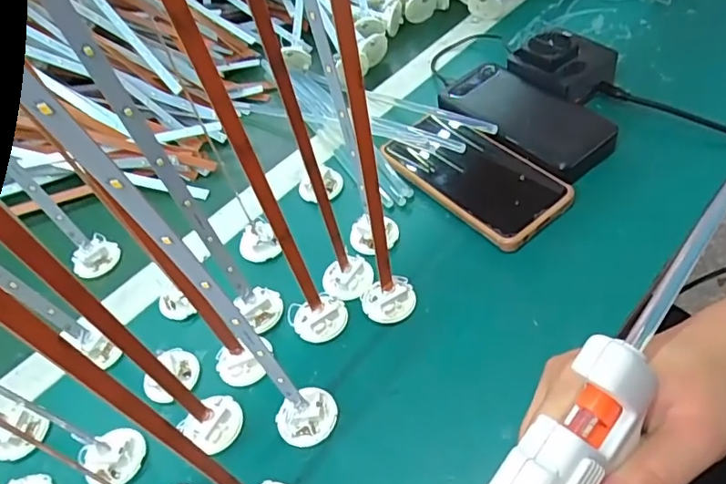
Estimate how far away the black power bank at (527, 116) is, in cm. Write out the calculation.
Edges: (461, 77), (604, 159)
Actual size ≈ 15.0 cm
Size in the image = √((604 − 461)² + (159 − 77)²) = 165 px
Focal length ≈ 550 px
Depth = focal length × actual size ÷ size in the image = 550 × 15.0 ÷ 165 = 50.0 cm
